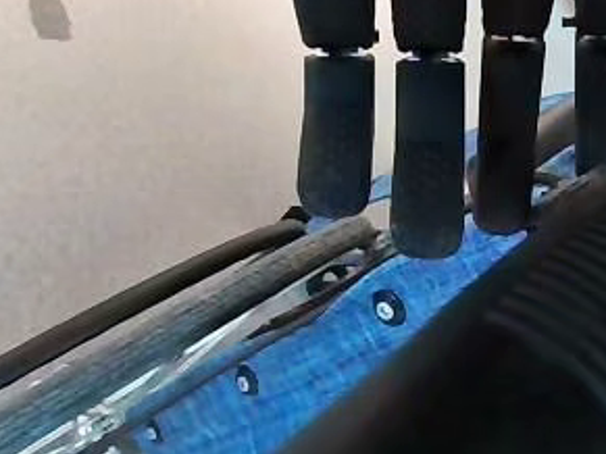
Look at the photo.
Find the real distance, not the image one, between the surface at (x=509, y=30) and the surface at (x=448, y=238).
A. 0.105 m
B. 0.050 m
B

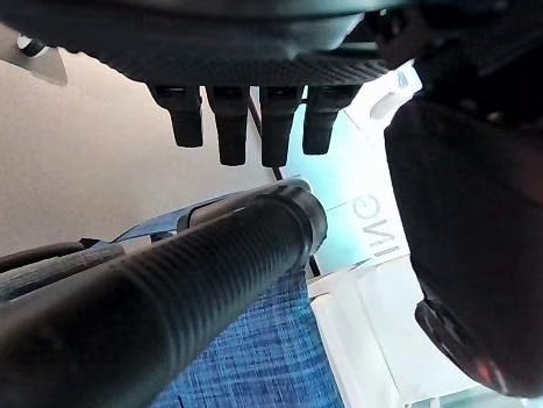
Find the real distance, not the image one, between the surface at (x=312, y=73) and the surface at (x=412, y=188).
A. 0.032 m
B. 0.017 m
A

